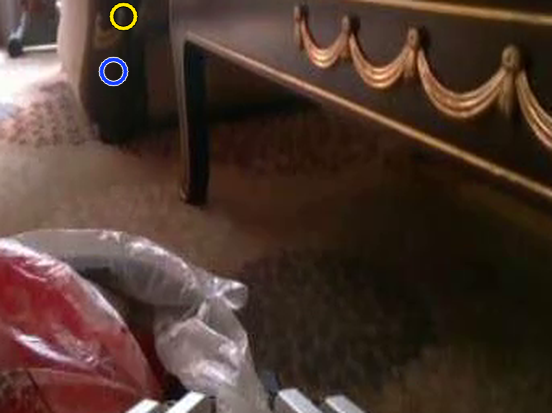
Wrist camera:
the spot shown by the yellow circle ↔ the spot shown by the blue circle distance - 0.12 meters
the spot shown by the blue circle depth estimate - 1.46 meters
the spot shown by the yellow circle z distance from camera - 1.42 meters
